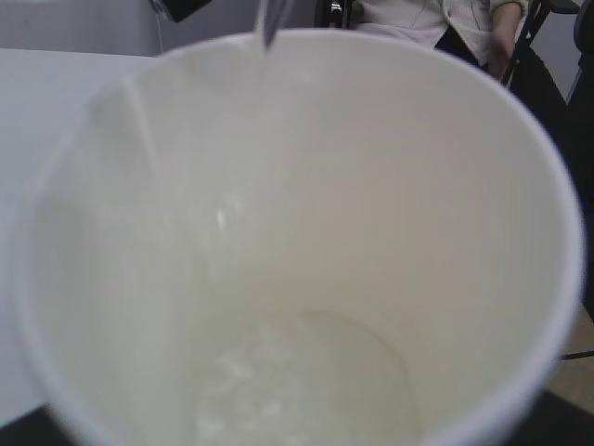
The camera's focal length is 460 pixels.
the point at (144, 37) further from lens than the point at (19, 71)
yes
dist the point at (461, 18) to the point at (19, 71) (m)? Digits only.
0.946
distance from camera to the point at (461, 18) (m)? Digits only.
1.083
Camera distance of the point at (142, 38) (m)? Digits only.
1.191
